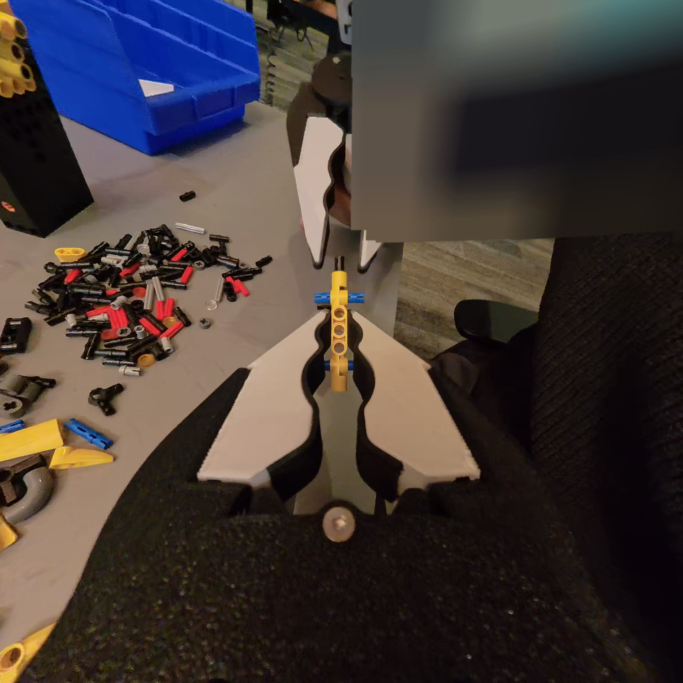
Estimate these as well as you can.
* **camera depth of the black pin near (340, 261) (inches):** 5.7
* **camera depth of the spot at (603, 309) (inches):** 7.0
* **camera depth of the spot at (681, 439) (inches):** 5.1
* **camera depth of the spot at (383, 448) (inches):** 2.7
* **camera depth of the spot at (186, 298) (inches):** 8.2
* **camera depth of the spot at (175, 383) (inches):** 6.8
